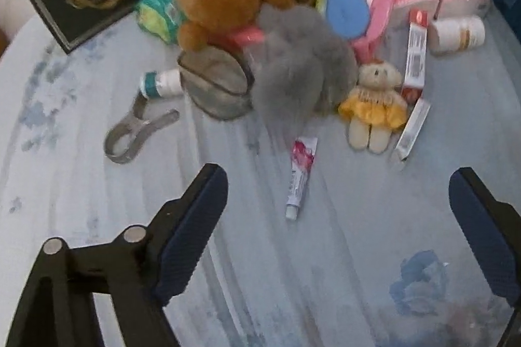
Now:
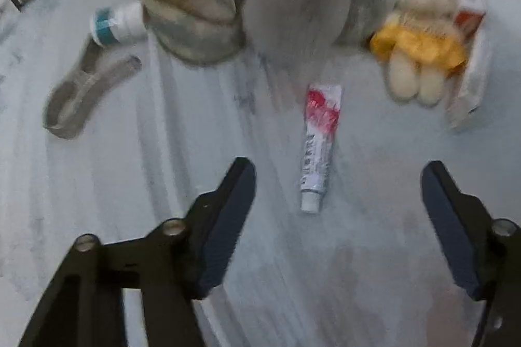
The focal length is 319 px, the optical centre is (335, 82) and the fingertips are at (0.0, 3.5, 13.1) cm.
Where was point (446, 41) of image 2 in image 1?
[391, 109]
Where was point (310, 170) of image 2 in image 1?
[291, 193]
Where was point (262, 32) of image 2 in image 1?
[262, 107]
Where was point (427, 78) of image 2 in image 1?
[376, 134]
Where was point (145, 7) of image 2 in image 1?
[182, 74]
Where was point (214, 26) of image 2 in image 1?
[232, 96]
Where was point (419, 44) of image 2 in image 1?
[370, 112]
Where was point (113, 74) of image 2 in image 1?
[159, 121]
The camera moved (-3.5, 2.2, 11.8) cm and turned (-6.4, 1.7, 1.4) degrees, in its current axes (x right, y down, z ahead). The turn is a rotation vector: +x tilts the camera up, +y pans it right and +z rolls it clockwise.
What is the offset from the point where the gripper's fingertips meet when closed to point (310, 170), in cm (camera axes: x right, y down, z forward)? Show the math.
Same point in image 1: (291, 193)
Lens distortion: too large to triangulate
Depth ≈ 20.5 cm
Right of the camera ≈ -1.7 cm
Down from the camera ≈ 5.8 cm
From the fingertips = (right, down, depth) - fingertips = (-1.7, 5.8, 20.5) - (0.0, 3.5, 13.1) = (-1.7, 2.3, 7.4) cm
Would the fingertips close on that exact spot? no
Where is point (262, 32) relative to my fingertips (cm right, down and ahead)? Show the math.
Same point in image 1: (262, 107)
Lens distortion: small
Without the rotation = (262, 107) rotated by (6.4, -1.7, -1.4) degrees = (252, 73)
Parallax in y = 73 - 32 = 41 px
Pixels from centre = 73 - 82 = -9 px
Depth = (focal length × move down - pixels from centre × move ahead) / parallax = (319 × 2.2 - (-9) × 11.8) / 41 = (701.8 - (-106.2)) / 41 = 808 / 41 = 19.7 cm
Right of the camera = (x - centre x) × depth / focal length = (262 - 335) × 19.7 / 319 = -4.5 cm
Down from the camera = (y - centre y) × depth / focal length = (32 - 82) × 19.7 / 319 = -3.1 cm
From the fingertips = (right, down, depth) - fingertips = (-4.5, -3.1, 19.7) - (0.0, 3.5, 13.1) = (-4.5, -6.6, 6.6) cm
Would the fingertips close on that exact spot? no
